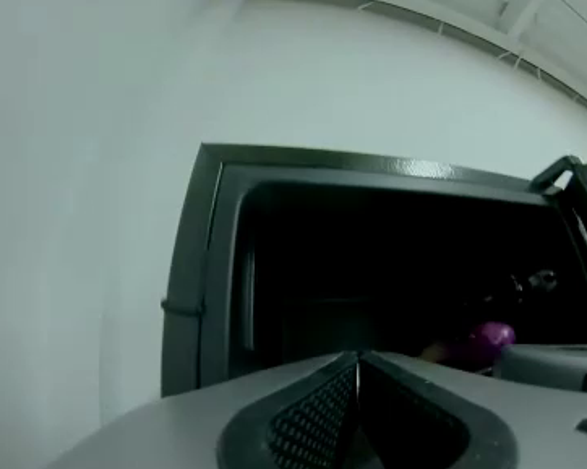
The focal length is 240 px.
distance camera pixel column 234, row 205
Give it in millimeters.
145 millimetres.
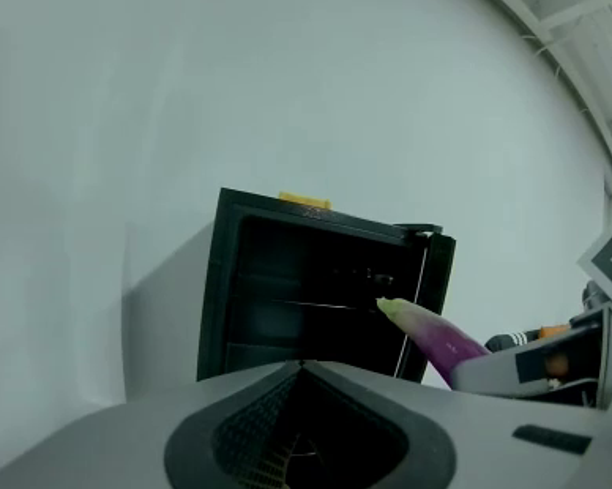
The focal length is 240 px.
distance camera pixel column 447, row 112
Give it in millimeters.
818 millimetres.
